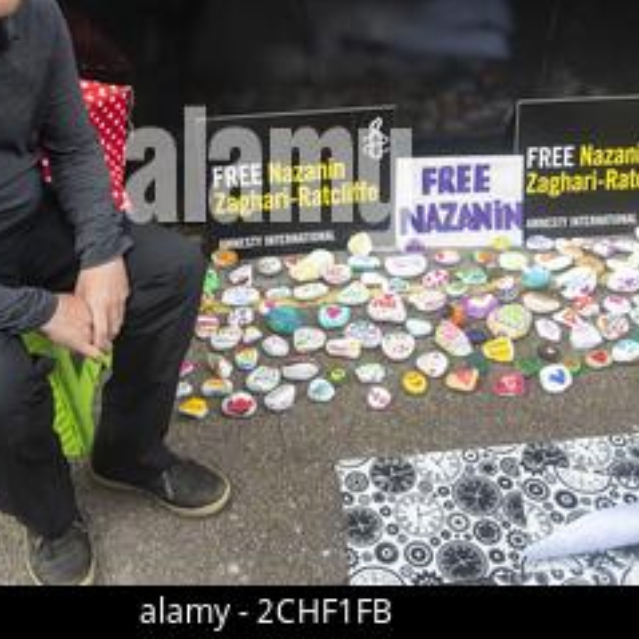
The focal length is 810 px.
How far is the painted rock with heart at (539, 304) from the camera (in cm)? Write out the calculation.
Edges: (521, 301), (560, 306)
Actual size ≈ 15.9 cm
Apparent size = √((560 - 521)² + (306 - 301)²) = 39 px
Depth = focal length × actual size / apparent size = 810 × 15.9 / 39 = 330.2 cm
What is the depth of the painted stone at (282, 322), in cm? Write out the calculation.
Edges: (266, 320), (303, 320)
Actual size ≈ 14.8 cm
Apparent size = 303 - 266 = 37 px
Depth = focal length × actual size / apparent size = 810 × 14.8 / 37 = 324.0 cm
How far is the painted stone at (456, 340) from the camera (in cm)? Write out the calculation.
Edges: (436, 326), (471, 354)
Actual size ≈ 17.1 cm
Apparent size = √((471 - 436)² + (354 - 326)²) = 45 px
Depth = focal length × actual size / apparent size = 810 × 17.1 / 45 = 307.8 cm
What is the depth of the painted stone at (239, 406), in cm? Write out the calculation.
Edges: (221, 405), (258, 405)
Actual size ≈ 13.1 cm
Apparent size = 258 - 221 = 37 px
Depth = focal length × actual size / apparent size = 810 × 13.1 / 37 = 286.8 cm
